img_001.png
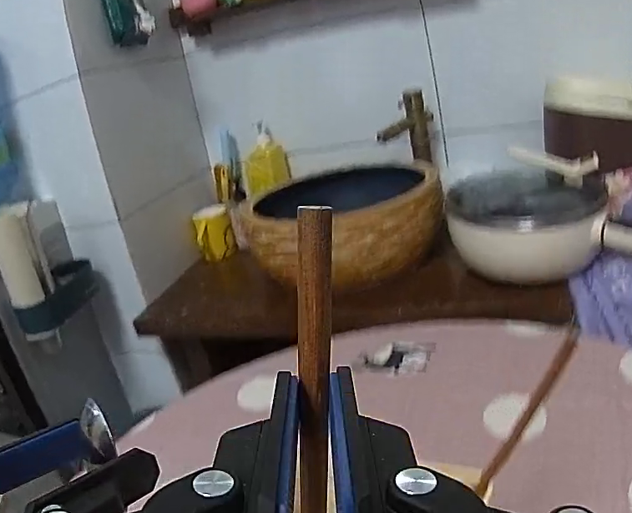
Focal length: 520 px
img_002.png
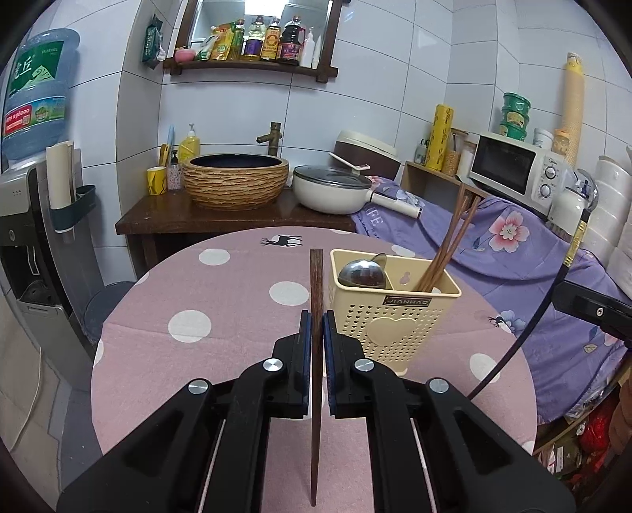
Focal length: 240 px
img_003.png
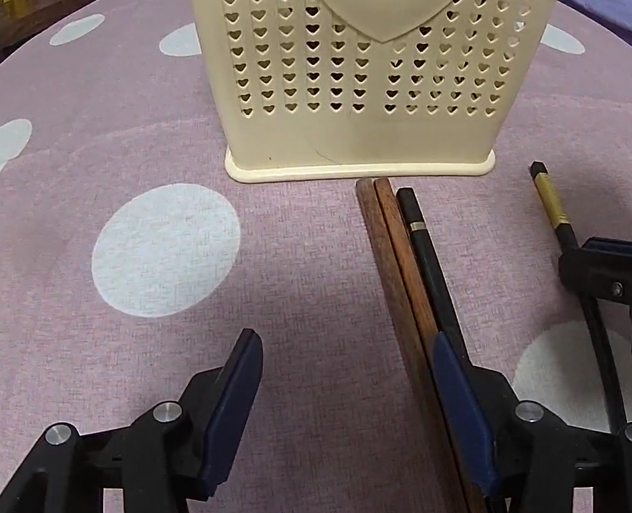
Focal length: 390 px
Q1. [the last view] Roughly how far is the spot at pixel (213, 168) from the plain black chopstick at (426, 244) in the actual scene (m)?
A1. 0.106 metres

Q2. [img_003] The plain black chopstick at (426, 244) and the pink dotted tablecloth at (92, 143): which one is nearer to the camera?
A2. the plain black chopstick

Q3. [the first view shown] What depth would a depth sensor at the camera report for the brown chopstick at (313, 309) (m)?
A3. 0.121 metres

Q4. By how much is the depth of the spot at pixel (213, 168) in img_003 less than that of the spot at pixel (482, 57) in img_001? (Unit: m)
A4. 0.838 metres

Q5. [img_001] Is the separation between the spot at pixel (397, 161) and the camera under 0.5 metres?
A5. no

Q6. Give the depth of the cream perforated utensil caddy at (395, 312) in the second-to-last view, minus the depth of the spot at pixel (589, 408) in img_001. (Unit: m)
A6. -0.254 metres

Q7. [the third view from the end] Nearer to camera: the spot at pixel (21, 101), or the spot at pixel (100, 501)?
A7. the spot at pixel (100, 501)

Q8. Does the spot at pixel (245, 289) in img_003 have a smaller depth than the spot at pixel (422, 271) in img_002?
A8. yes

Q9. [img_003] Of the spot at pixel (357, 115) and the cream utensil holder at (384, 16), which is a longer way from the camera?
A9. the spot at pixel (357, 115)

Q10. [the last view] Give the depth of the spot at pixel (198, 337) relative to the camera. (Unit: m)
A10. 0.137 metres

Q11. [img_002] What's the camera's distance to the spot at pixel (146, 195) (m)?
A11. 0.778 metres

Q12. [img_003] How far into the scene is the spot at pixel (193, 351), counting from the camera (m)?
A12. 0.134 metres

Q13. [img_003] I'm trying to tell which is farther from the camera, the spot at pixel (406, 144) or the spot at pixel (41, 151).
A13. the spot at pixel (41, 151)

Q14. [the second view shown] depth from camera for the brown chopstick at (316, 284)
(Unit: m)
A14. 0.117 metres

